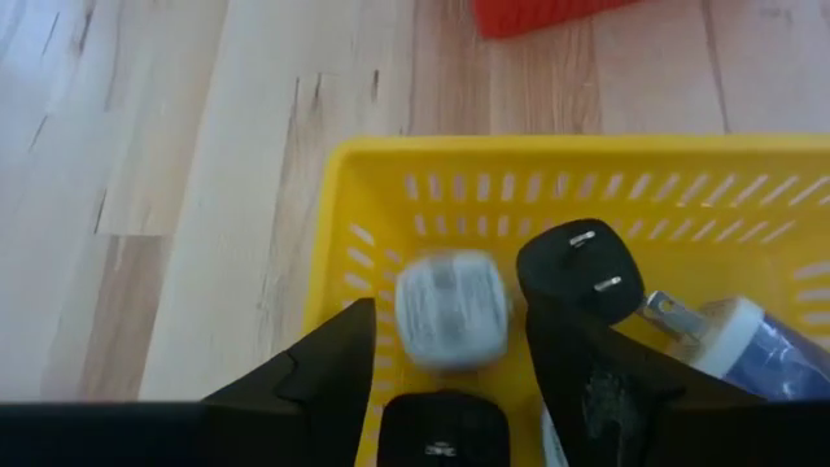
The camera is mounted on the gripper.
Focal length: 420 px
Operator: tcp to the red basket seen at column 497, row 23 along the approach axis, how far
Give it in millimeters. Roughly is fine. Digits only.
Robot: 93
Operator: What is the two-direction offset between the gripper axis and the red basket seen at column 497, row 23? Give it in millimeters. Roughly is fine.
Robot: right 22 and up 79
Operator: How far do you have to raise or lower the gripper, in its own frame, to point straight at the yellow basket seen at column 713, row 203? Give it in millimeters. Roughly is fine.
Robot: up 25
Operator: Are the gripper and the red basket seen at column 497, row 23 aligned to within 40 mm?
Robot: No.
